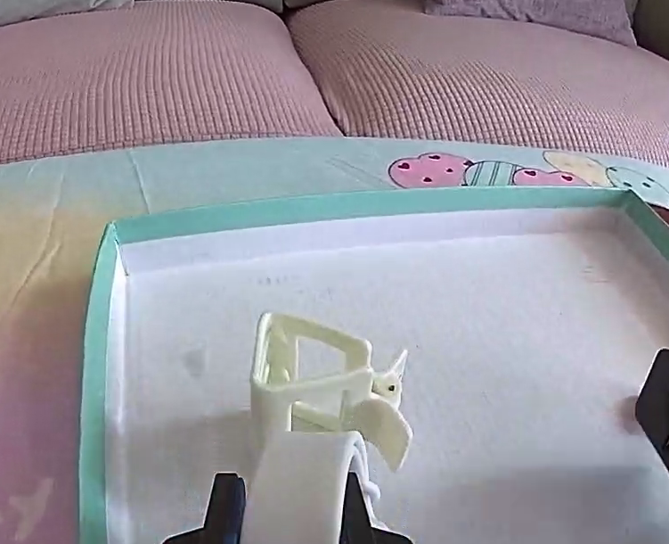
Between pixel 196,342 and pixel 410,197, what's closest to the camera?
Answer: Pixel 196,342
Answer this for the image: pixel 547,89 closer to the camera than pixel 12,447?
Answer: Nope
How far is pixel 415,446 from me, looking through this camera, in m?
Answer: 0.186 m
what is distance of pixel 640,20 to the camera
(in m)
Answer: 0.924 m
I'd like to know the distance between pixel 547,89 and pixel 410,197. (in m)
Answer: 0.338 m
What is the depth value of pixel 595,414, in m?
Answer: 0.202 m
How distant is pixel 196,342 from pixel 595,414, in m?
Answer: 0.167 m
